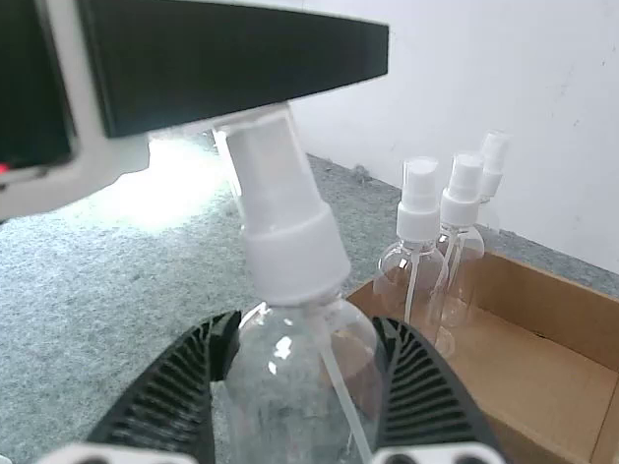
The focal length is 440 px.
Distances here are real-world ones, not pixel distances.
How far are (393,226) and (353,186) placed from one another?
112 mm

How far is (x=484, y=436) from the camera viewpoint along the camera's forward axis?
0.256 ft

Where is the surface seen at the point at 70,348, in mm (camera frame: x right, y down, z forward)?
(-160, 78, 302)

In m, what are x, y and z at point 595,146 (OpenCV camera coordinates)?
(0.258, -0.077, 0.396)

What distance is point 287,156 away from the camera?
0.10 m

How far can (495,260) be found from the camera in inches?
13.12

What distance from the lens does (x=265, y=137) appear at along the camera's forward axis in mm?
97

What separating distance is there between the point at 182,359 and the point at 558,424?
255 millimetres

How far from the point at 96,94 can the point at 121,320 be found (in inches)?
11.12

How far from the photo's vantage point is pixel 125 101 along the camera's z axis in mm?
80

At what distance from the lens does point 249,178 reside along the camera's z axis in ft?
0.31

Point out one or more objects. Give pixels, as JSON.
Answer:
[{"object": "clear bottle", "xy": [289, 377]}]

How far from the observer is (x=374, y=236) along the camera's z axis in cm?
45.3

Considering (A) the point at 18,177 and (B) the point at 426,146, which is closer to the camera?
(A) the point at 18,177

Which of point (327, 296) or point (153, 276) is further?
point (153, 276)

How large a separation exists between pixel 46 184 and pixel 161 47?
3.3 cm

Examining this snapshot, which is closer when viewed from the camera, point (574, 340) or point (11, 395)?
point (11, 395)

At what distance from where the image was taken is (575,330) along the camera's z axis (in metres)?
0.31
